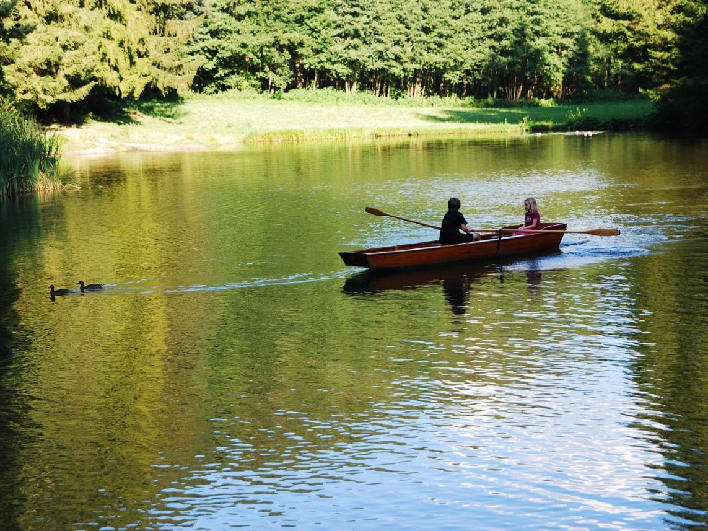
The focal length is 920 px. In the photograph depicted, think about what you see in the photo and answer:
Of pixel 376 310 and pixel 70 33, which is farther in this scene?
pixel 70 33

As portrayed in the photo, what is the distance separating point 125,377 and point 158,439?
93.5 inches

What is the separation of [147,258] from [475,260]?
6972 millimetres

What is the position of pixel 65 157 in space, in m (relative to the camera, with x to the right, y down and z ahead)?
(-15.99, -6.02, 51.25)

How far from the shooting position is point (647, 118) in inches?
2256

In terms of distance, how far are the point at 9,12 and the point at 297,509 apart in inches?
847

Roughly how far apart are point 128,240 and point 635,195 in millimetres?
14496

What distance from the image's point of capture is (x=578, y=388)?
10.00m

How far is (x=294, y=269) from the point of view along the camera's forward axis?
1767cm

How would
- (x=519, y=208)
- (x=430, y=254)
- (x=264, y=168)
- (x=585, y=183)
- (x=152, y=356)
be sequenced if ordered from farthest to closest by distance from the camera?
1. (x=264, y=168)
2. (x=585, y=183)
3. (x=519, y=208)
4. (x=430, y=254)
5. (x=152, y=356)

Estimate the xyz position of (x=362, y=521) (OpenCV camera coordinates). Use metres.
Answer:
(0.07, 1.98, 7.14)

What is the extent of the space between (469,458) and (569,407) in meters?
1.68

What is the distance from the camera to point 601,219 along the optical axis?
22594mm

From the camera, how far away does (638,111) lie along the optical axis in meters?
66.7

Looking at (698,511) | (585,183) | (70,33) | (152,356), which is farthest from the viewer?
(70,33)

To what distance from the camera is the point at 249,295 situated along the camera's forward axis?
1557 cm

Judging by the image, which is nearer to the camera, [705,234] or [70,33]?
[705,234]

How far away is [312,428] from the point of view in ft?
30.0

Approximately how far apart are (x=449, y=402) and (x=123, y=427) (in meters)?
3.38

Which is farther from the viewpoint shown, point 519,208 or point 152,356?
point 519,208

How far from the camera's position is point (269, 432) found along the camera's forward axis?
9.08 metres

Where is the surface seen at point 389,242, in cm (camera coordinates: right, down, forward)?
(80, -51, 2049)

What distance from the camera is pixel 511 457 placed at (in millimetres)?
8177
